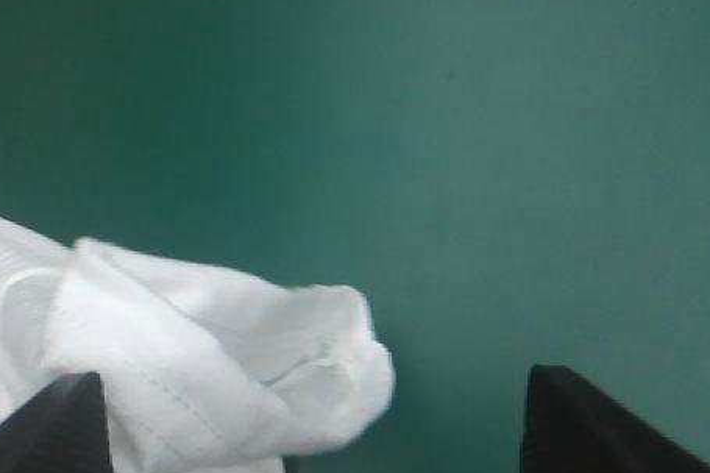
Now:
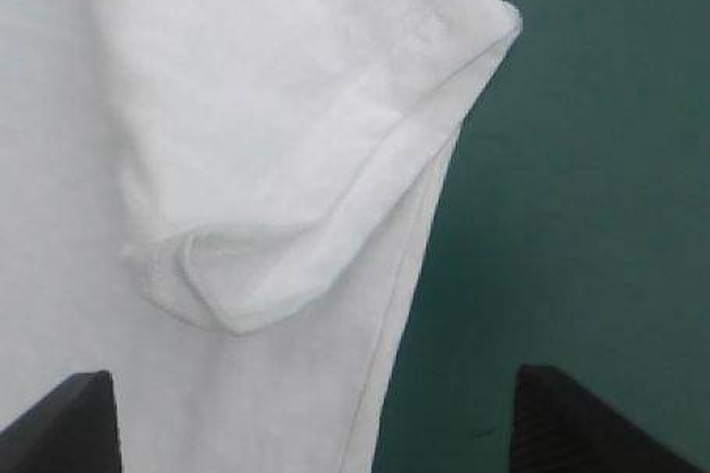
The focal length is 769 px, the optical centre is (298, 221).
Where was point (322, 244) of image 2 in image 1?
out of view
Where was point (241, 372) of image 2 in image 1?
out of view
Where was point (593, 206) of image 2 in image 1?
out of view
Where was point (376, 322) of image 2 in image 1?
out of view
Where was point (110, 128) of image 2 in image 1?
out of view
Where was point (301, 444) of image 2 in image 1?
out of view
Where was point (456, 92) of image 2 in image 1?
out of view
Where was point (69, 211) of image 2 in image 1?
out of view
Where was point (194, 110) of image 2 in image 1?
out of view
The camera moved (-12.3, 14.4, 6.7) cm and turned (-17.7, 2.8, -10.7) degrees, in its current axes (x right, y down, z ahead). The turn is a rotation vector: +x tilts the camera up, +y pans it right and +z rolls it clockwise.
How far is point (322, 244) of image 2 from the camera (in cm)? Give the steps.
In image 1: out of view, so can't triangulate
Depth by eye ≈ 26.0 cm
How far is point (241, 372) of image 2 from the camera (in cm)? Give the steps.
In image 1: out of view, so can't triangulate
Depth by eye ≈ 27.7 cm
